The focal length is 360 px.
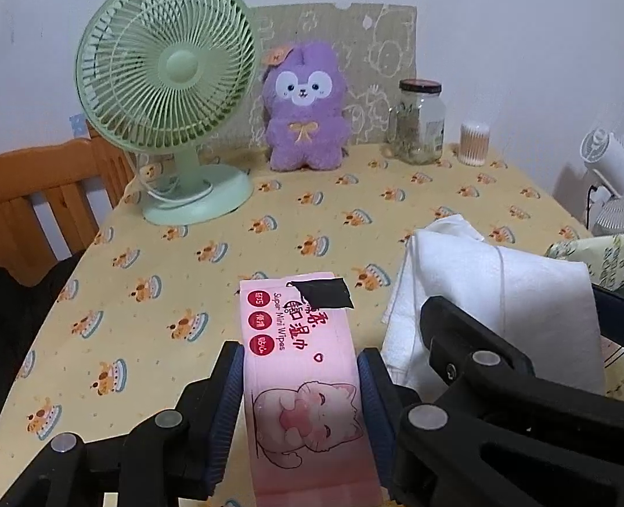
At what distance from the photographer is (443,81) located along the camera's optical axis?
0.620m

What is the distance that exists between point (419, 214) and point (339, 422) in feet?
1.273

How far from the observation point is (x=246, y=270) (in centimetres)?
37.7

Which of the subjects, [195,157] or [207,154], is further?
[207,154]

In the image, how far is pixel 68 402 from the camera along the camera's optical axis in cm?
23.6

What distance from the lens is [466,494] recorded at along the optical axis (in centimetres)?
4.7

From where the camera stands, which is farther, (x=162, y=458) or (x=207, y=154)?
(x=207, y=154)

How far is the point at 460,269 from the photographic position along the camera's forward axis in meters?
0.117

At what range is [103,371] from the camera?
266 mm

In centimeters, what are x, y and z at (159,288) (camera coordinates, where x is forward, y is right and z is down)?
(35.6, -16.1, 3.7)

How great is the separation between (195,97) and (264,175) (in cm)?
23.5

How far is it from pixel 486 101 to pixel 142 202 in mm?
695

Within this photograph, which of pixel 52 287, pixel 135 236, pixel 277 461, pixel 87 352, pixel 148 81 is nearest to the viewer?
pixel 277 461

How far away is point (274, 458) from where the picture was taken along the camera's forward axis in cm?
9.7

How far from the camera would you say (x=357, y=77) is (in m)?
0.607

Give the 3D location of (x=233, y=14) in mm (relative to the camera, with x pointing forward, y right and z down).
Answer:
(335, -86, -273)

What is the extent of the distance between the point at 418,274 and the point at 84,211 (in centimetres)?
75.6

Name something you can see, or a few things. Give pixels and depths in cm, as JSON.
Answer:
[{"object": "yellow tablecloth", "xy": [177, 273], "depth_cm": 37.6}, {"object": "white soft pack", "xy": [497, 295], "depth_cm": 11.1}]
